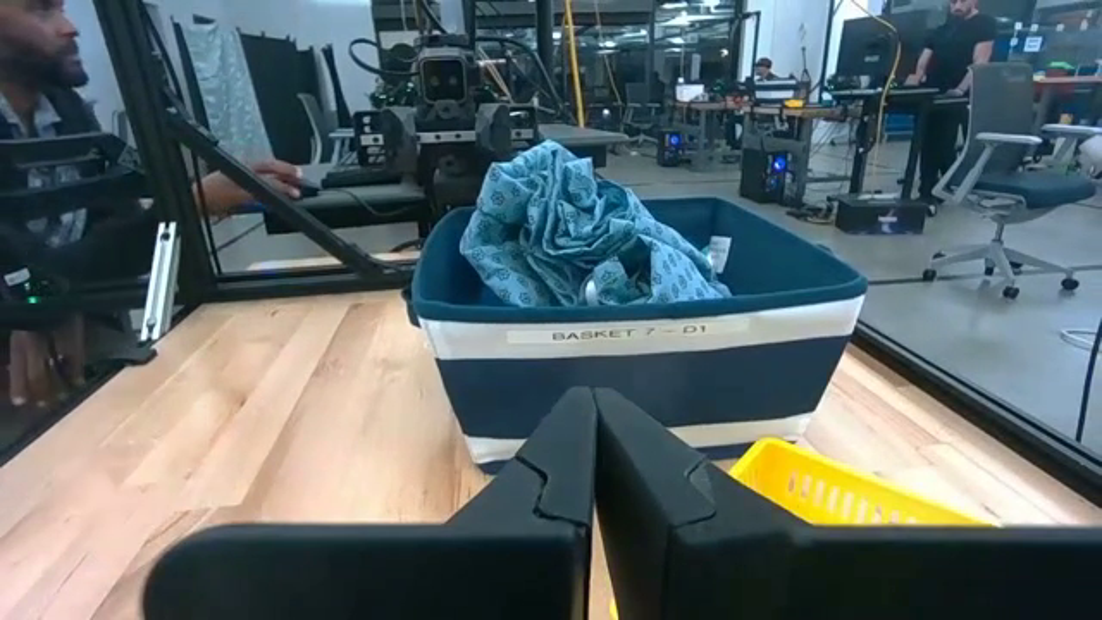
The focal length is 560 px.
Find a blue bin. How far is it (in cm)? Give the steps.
Position in the image: (519, 369)
Edge pixels: (427, 337), (858, 317)
Size in the image = √((858 - 427)² + (337 - 317)²) = 431 px
Real size ≈ 25.8 cm
Depth = focal length · real size / size in the image = 560 · 25.8 / 431 = 33.5 cm
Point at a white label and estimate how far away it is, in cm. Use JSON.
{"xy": [629, 333], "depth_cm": 32.1}
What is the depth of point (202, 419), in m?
0.461
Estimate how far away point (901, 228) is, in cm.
372.9
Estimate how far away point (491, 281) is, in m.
0.363
